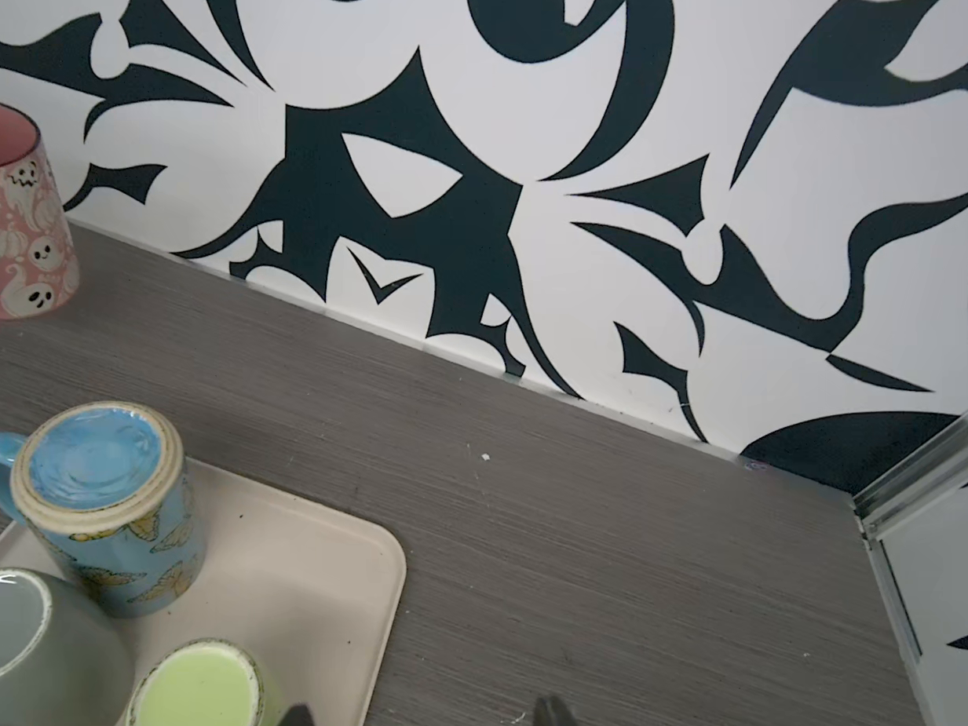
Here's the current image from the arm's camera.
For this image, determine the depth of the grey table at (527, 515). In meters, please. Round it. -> 0.47 m
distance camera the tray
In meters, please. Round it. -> 0.40 m
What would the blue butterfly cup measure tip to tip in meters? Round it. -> 0.13 m
